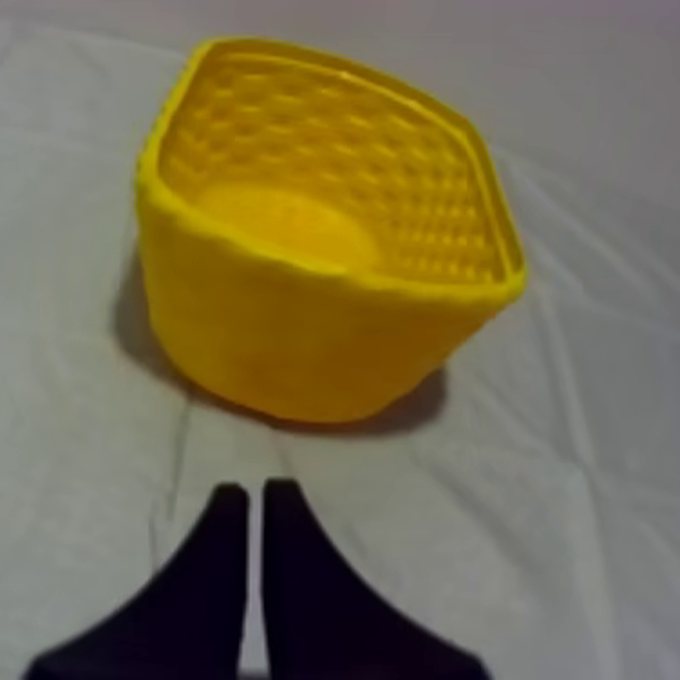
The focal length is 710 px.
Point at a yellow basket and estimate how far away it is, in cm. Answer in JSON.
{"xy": [311, 230], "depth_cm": 45.7}
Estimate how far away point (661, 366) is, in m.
0.475
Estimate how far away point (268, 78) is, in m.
0.417
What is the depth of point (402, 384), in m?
0.328
